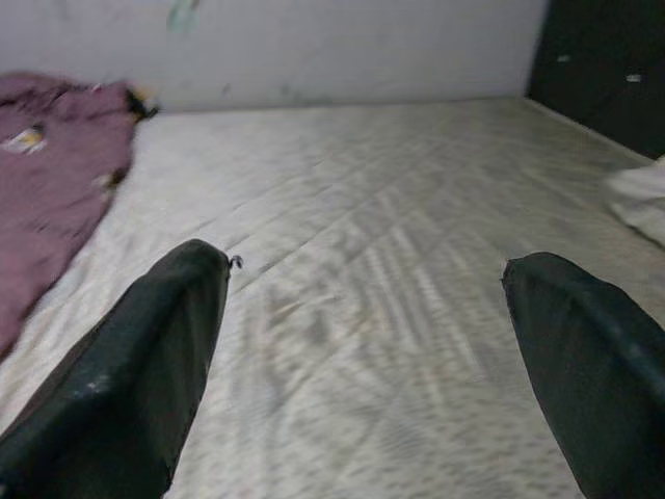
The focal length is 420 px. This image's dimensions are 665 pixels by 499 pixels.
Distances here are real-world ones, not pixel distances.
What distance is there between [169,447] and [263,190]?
2.806 feet

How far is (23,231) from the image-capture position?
2.439ft

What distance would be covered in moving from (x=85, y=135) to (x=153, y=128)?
7.77 inches

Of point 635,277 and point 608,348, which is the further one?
point 635,277

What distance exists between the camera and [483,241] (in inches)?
29.73

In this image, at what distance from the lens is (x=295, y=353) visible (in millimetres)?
543

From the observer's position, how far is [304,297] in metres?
0.631

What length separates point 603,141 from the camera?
115.7 cm

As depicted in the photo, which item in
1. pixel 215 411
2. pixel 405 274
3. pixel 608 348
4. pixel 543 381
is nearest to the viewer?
pixel 608 348

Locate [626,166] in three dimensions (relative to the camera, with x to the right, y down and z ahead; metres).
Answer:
(0.718, -0.196, 1.029)

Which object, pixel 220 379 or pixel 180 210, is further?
pixel 180 210

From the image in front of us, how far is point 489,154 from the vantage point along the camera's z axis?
1.082 m

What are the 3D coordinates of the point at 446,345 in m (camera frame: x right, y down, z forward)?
(0.149, 0.130, 0.555)

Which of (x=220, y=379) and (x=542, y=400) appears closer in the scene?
(x=542, y=400)

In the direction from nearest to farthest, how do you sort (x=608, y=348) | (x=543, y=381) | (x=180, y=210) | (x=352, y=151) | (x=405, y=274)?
(x=608, y=348)
(x=543, y=381)
(x=405, y=274)
(x=180, y=210)
(x=352, y=151)

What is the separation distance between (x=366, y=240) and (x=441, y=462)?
0.398m

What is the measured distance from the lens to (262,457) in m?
0.433

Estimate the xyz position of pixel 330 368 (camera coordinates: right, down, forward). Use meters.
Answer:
(-0.002, 0.152, 0.524)

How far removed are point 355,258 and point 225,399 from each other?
1.040 feet

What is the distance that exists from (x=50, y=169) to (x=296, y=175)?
0.538 metres

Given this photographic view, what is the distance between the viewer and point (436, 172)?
0.990 meters

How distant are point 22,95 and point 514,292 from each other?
57.36 inches

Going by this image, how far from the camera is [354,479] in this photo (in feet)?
1.364
